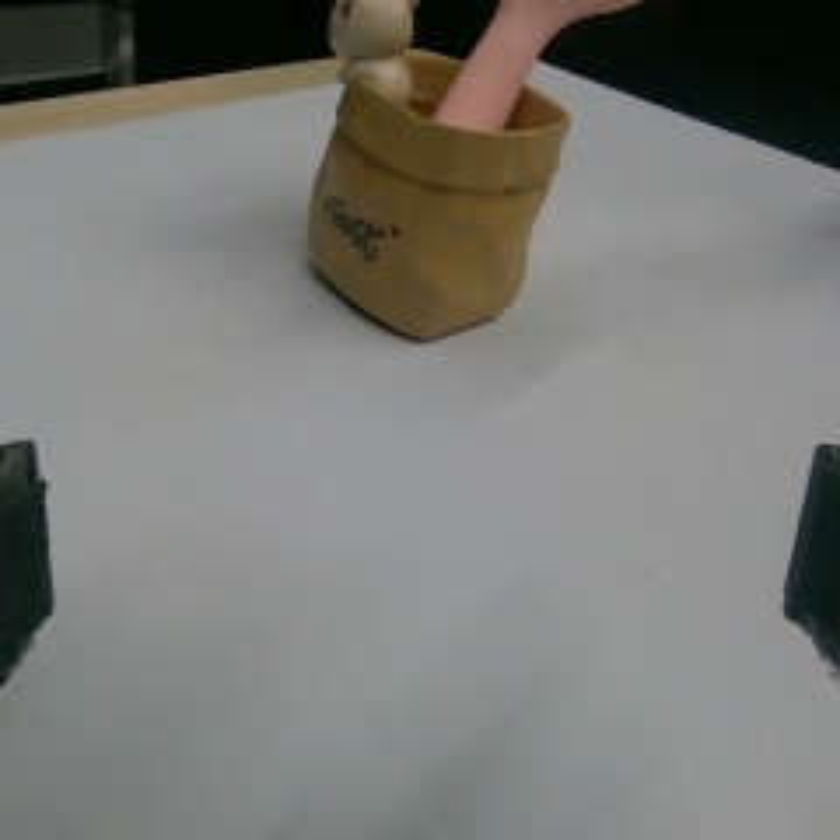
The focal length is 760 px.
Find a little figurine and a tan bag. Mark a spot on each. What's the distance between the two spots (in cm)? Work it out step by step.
Little figurine: pixel (369, 43), depth ~ 24.2 cm
Tan bag: pixel (428, 190), depth ~ 23.9 cm
Gap in the image plane ~ 5.2 cm
Depth gap = 24.2 - 23.9 = 0.3 cm
Straight-line distance = sqrt(gap in the image plane**2 + depth gap**2) = sqrt(5.2**2 + 0.3**2) = 5.2 cm
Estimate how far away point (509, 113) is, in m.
0.265
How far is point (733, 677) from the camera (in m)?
0.186
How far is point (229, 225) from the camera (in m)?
0.324
